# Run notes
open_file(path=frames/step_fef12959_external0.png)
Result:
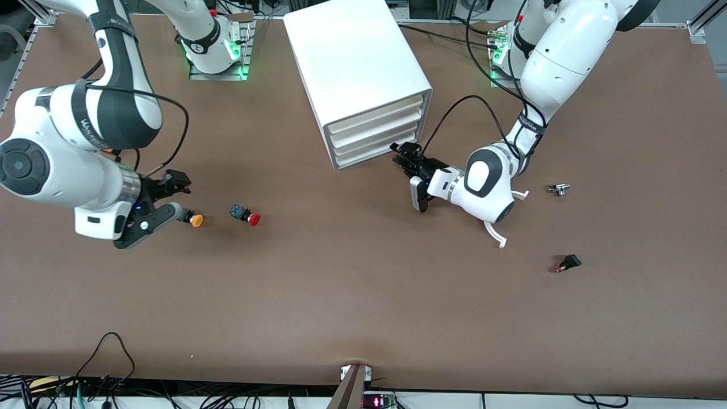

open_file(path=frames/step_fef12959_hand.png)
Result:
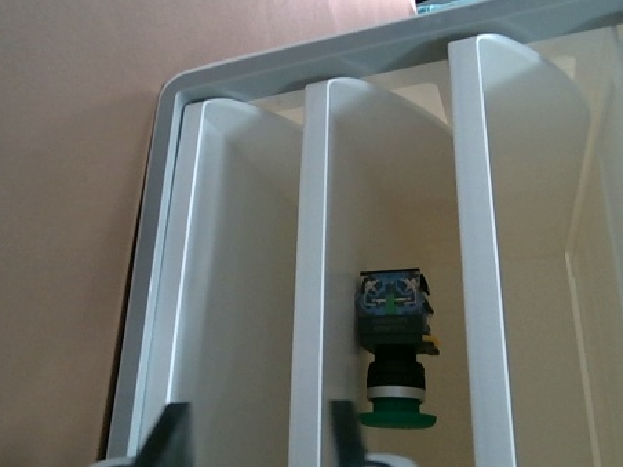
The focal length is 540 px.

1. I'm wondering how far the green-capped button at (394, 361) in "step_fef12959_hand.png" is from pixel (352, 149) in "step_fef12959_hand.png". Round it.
About 0.11 m, straight-line.
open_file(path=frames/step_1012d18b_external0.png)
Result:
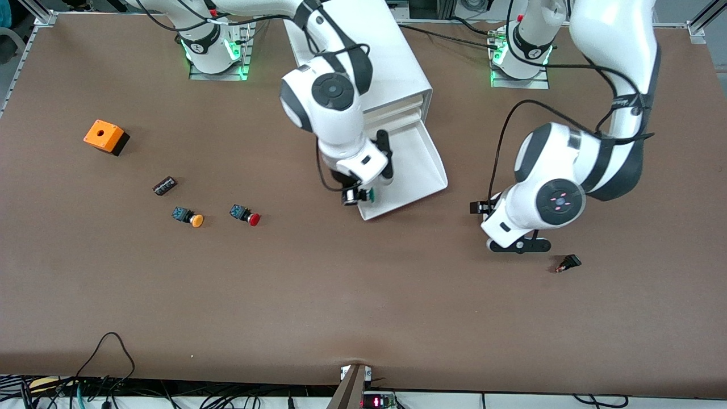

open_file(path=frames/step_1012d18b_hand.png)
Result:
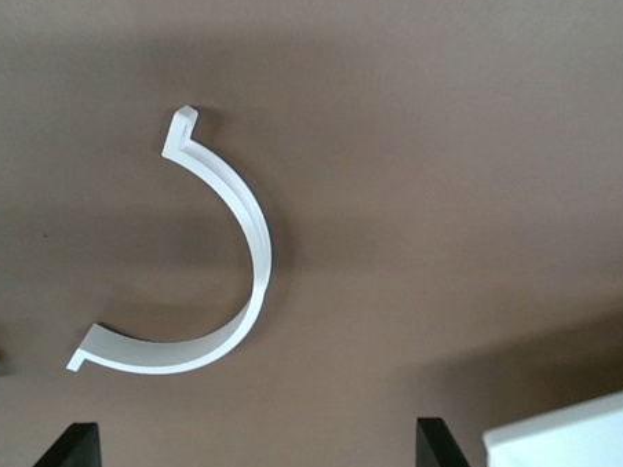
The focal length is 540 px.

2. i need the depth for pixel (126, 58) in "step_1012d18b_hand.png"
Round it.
Approximately 0.29 m.
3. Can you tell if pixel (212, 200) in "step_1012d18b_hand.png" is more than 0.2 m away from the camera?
yes
